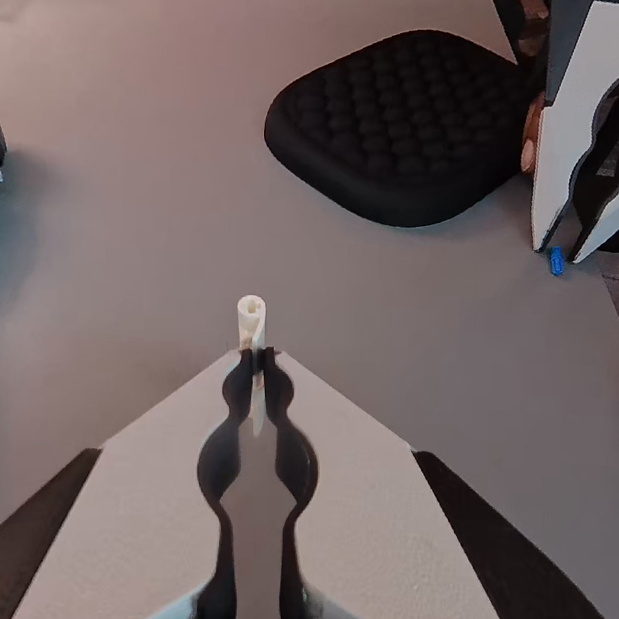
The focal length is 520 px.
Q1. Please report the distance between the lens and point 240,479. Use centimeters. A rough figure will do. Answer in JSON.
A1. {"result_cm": 18}

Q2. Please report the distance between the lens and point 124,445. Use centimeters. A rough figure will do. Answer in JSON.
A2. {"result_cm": 9}

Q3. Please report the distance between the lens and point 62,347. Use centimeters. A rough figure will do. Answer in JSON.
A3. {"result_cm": 20}

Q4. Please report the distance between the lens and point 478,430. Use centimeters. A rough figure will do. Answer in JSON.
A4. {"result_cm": 21}

